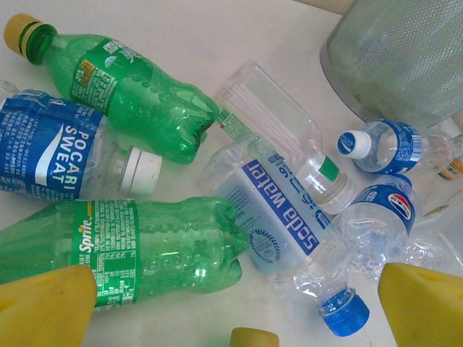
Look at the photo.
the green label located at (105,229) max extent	5 centimetres
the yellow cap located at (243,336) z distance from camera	17 centimetres
